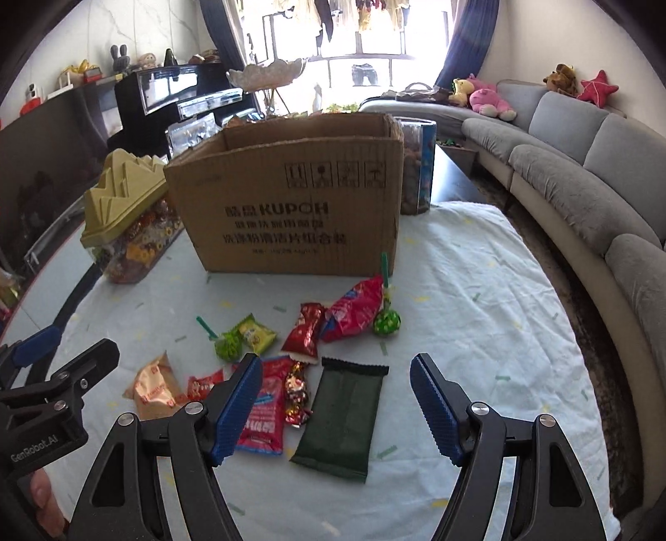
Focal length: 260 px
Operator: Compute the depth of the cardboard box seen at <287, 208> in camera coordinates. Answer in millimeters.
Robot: 220
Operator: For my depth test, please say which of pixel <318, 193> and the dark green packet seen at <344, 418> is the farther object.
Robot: pixel <318, 193>
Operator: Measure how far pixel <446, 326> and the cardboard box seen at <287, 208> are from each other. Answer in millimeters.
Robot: 181
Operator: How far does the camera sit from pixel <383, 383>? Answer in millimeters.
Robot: 191
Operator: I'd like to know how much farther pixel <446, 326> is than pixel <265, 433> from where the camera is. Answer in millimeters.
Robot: 70
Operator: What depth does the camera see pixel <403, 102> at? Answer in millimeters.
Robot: 1479
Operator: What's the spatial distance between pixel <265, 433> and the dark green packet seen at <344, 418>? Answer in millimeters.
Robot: 56
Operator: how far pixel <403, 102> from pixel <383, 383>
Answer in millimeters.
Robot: 1968
